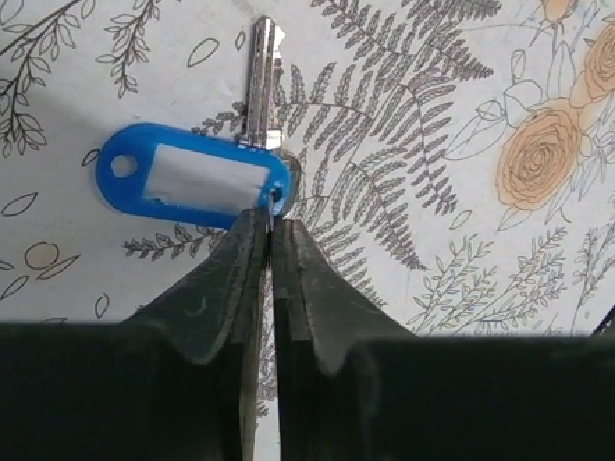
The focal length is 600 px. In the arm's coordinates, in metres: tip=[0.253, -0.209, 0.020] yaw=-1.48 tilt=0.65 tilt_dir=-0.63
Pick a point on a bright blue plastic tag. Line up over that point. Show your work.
Bright blue plastic tag: pixel (216, 177)
Where the gripper would land: (256, 214)
Offset right in the image: about -0.011 m
Offset up in the image: about 0.013 m
Image right, in the arm's axes = (cos(yaw), sin(yaw)) = (cos(-1.48), sin(-1.48)) = (0.091, -0.996)
Image up, in the arm's axes = (-sin(yaw), cos(yaw)) = (0.996, 0.091)
Move = offset right * image right + offset up * image up = -0.011 * (0.091, -0.996) + 0.013 * (0.996, 0.091) = (0.012, 0.012) m
Goal = tip + move = (0.253, -0.209) + (0.012, 0.012) = (0.265, -0.197) m
Length of the move = sqrt(0.012^2 + 0.012^2) = 0.017 m
Lined up already (within 0.02 m)? 0.017 < 0.02, so yes
